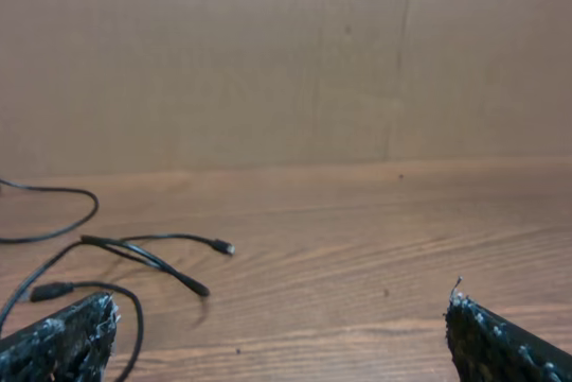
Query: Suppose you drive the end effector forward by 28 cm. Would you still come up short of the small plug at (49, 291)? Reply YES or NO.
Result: NO
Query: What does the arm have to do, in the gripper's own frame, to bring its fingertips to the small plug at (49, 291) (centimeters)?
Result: Left 23.5 cm / down 16.5 cm / forward 18.8 cm
